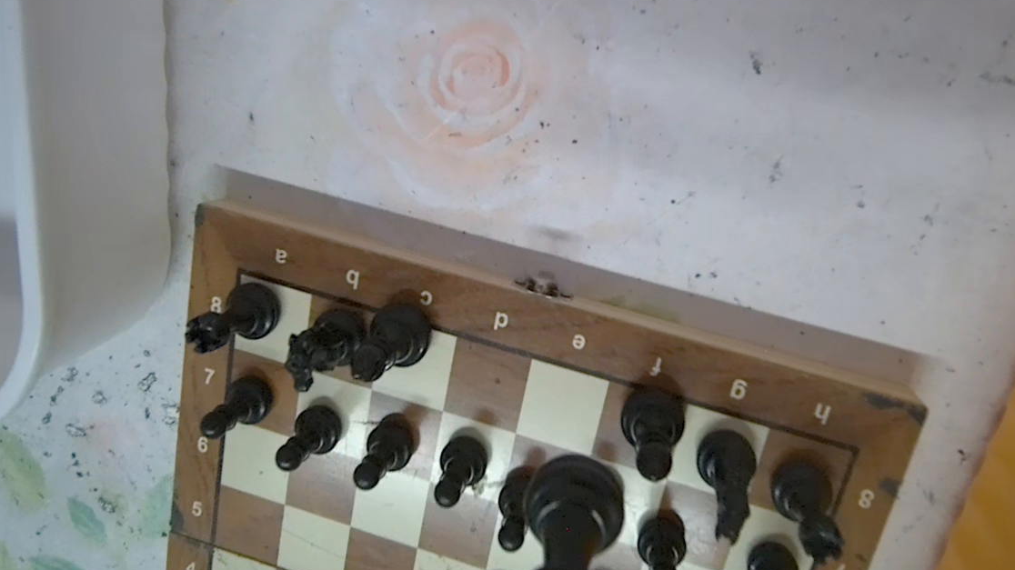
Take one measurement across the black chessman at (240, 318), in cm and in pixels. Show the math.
True span ≈ 2.9 cm
Edges: (196, 351), (275, 293)
Span in the image = √((275 - 196)² + (351 - 293)²) = 98 px
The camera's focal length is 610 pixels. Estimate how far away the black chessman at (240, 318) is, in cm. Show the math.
Distance from the camera = focal length × true span / span in the image = 610 × 2.9 / 98 = 18.1 cm
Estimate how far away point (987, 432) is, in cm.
19.4
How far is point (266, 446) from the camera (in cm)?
21.8
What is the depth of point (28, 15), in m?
0.148
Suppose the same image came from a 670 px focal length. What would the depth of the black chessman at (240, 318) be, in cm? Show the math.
Distance from the camera = focal length × true span / span in the image = 670 × 2.9 / 98 = 19.8 cm
